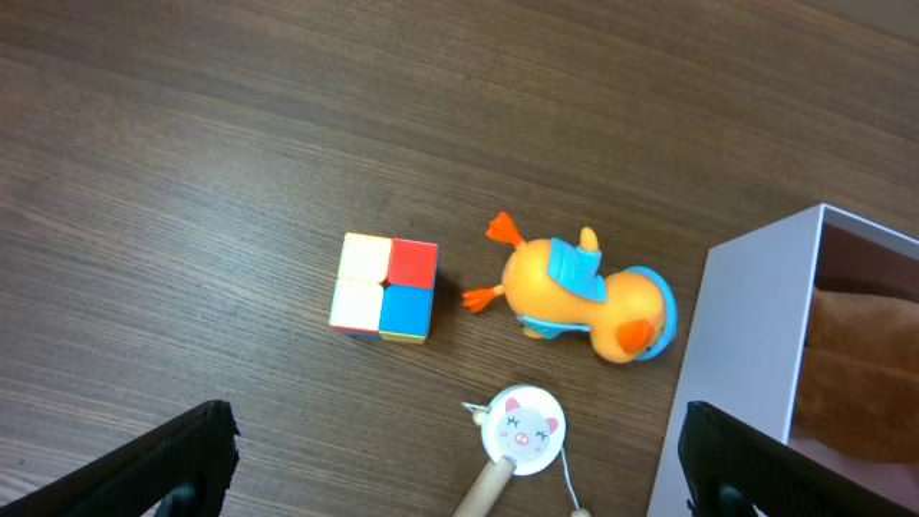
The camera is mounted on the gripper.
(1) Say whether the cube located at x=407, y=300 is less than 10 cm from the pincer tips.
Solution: no
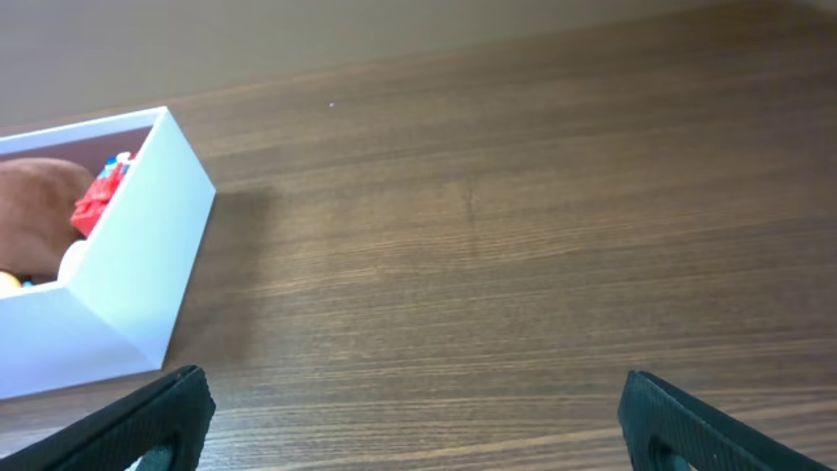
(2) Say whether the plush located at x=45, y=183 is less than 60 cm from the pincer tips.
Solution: yes
